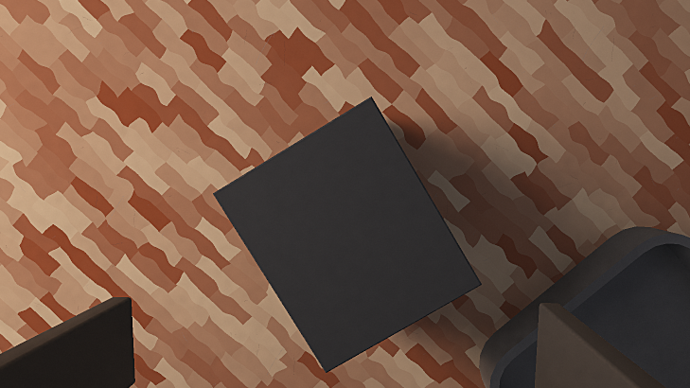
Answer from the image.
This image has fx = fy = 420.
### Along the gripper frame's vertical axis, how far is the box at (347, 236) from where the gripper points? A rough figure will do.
Up by 1cm.

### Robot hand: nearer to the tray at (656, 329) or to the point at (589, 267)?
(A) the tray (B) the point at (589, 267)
(B) the point at (589, 267)

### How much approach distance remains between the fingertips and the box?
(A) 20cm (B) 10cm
(B) 10cm

